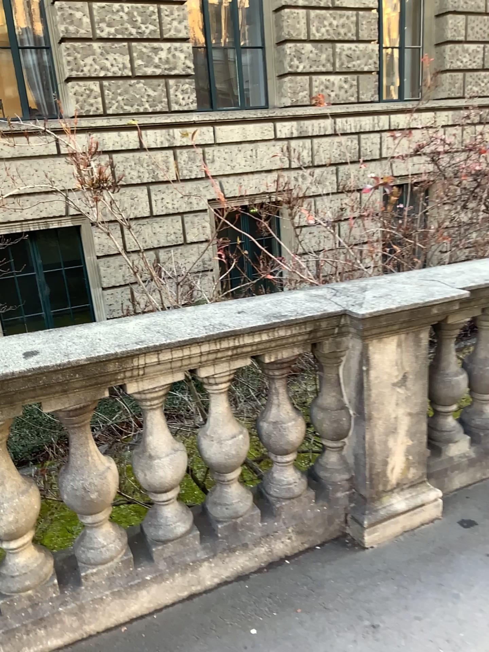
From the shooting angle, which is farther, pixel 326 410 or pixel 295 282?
pixel 295 282

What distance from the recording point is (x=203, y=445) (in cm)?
200

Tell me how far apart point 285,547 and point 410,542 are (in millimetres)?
529

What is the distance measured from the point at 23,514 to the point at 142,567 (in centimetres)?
48

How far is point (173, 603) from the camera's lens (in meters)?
2.00

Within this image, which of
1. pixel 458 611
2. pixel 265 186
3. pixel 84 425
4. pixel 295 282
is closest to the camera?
pixel 84 425

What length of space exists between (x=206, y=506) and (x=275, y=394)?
52cm

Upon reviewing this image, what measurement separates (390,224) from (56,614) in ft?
6.72

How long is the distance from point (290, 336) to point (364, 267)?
615mm

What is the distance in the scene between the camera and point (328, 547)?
88.3 inches

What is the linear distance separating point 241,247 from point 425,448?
1323mm

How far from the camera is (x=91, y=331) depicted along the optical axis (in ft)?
5.63

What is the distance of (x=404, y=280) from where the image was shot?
7.32ft

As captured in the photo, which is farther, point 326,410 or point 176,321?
point 326,410

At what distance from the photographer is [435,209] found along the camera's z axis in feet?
8.97

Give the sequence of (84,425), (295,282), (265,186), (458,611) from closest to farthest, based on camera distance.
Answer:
1. (84,425)
2. (458,611)
3. (295,282)
4. (265,186)

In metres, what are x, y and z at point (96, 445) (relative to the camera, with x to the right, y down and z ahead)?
(-0.51, 0.44, 1.86)

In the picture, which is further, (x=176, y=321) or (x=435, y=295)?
(x=435, y=295)

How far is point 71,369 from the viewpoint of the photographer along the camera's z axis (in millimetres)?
1563

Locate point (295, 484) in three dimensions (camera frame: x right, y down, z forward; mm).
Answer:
(212, 674, 2199)

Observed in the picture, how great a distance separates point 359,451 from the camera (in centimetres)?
219

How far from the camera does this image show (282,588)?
2033mm

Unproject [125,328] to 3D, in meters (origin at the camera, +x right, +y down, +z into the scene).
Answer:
(-0.38, 0.03, 1.73)
